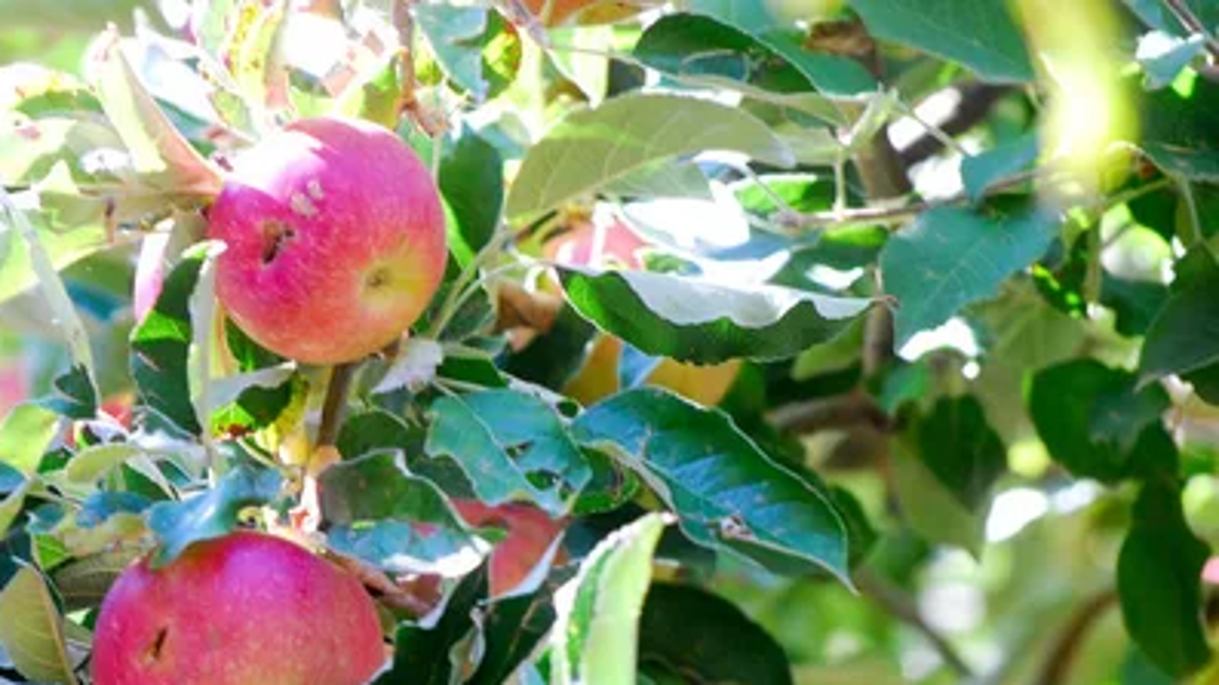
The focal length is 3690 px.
- Give an estimate of the distance between the leaf at column 707, row 314 and the apple at column 231, row 658. Give it in m.
- 0.165m.
- What's the range from the camera to the apple at column 231, row 658, in m?
- 0.913m.
